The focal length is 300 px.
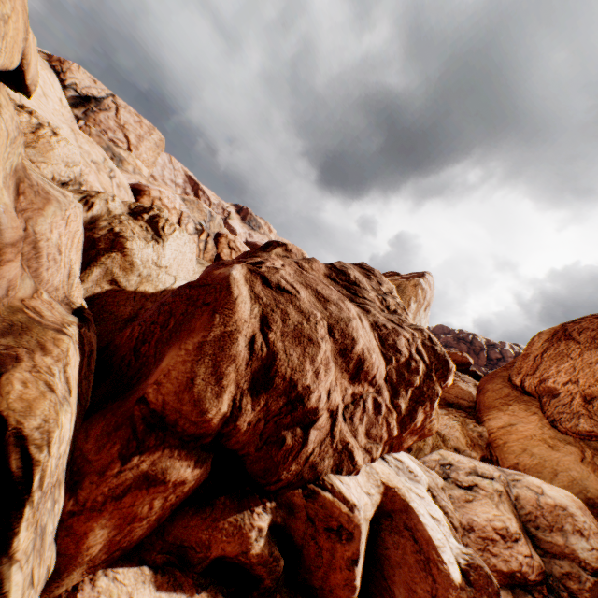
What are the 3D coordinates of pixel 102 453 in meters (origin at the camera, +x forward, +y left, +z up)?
(7.91, 5.21, -4.09)

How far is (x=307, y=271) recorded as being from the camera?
55.8 feet

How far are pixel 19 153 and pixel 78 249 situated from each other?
5009 mm

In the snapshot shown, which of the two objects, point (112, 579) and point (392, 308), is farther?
point (392, 308)

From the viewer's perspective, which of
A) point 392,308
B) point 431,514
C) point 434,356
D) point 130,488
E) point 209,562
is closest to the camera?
point 130,488

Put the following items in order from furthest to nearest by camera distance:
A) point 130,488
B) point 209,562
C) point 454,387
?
1. point 454,387
2. point 209,562
3. point 130,488

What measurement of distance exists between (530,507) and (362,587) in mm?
14927

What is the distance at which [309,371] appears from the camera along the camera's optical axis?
428 inches

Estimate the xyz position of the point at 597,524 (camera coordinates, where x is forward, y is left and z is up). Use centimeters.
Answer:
(1702, -1699, -1284)

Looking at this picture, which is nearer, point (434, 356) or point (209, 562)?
point (209, 562)

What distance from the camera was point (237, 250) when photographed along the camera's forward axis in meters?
53.1

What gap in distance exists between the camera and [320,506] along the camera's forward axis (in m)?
9.85

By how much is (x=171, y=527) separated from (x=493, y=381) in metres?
31.6

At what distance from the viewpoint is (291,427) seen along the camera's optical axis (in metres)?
10.5

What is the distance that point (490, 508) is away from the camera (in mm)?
17938

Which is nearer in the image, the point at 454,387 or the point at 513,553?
the point at 513,553

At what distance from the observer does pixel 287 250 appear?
21.0 metres

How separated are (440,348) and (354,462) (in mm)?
8553

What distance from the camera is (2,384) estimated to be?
608cm

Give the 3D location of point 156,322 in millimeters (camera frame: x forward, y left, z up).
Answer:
(11789, 5618, -939)

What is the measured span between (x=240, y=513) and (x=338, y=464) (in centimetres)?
375

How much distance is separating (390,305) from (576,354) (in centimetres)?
1773

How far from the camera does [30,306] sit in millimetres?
8367
